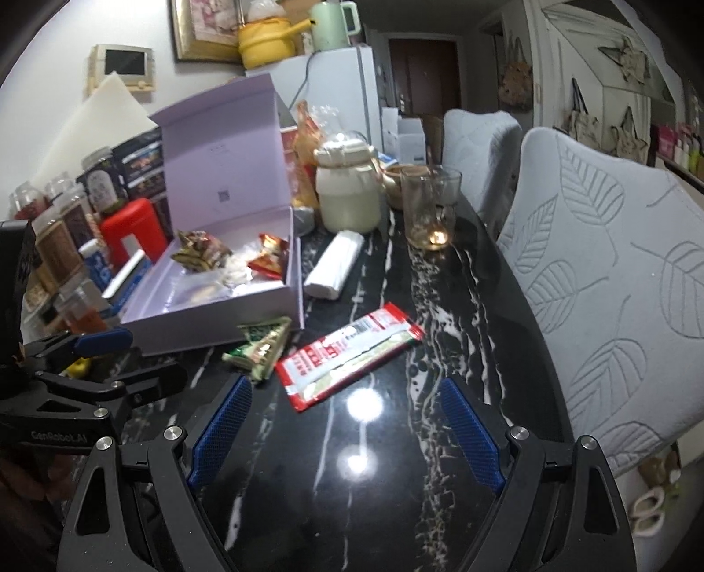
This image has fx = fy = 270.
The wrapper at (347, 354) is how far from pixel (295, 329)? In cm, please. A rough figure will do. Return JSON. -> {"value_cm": 7}
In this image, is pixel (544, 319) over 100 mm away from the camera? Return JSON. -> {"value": true}
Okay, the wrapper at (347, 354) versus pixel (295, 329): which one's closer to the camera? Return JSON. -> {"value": "wrapper at (347, 354)"}
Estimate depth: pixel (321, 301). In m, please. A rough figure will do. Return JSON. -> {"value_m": 0.32}
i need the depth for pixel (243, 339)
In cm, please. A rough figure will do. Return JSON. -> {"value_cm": 28}
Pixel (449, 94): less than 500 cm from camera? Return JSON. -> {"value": true}
